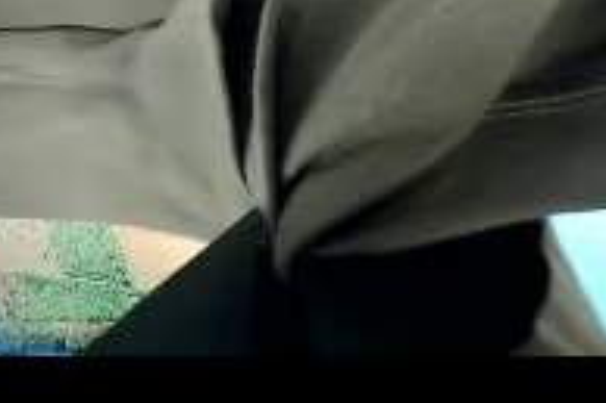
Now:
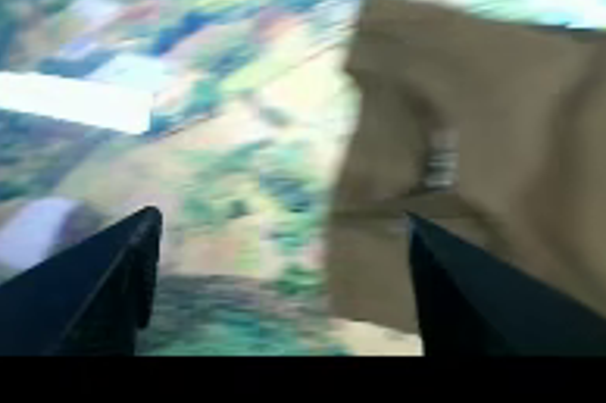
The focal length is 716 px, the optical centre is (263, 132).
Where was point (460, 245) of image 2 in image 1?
on the gripper
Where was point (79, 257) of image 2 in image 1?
on the gripper
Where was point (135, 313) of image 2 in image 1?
on the gripper
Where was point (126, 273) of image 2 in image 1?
on the gripper
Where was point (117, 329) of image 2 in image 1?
on the gripper
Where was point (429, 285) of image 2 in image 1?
on the gripper
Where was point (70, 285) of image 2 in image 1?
on the gripper
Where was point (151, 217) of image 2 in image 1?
on the gripper
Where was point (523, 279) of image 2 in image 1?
on the gripper
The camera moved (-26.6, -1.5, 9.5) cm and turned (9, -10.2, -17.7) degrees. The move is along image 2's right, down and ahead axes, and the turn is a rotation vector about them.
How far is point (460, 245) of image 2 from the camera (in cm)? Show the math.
Match in image 1: it moves with the camera, so can't triangulate
Depth by eye ≈ 14.3 cm
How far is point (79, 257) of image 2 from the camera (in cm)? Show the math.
Match in image 1: it moves with the camera, so can't triangulate
Depth by eye ≈ 13.3 cm
